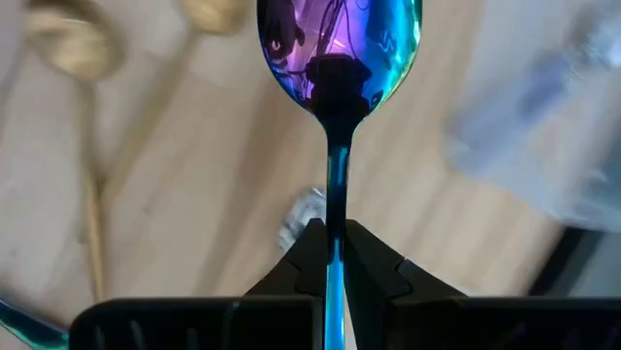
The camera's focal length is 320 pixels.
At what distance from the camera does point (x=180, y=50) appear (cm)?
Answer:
17 centimeters
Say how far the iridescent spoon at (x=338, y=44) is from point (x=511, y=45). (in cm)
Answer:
20 centimeters
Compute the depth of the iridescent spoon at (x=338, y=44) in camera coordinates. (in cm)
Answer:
8 centimeters
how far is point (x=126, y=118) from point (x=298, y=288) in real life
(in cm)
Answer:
16 centimeters
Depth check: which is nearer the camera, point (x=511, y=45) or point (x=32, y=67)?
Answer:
point (x=32, y=67)
